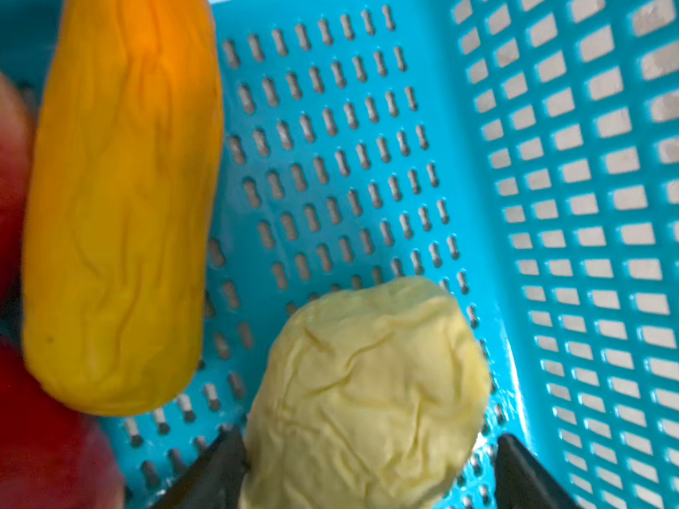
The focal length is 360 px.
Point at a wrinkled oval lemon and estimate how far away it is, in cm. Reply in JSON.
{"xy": [372, 397], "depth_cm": 8.6}
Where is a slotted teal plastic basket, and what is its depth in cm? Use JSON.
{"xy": [597, 129], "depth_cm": 10.8}
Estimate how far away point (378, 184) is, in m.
0.146
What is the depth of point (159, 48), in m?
0.090
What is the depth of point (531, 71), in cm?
11.9
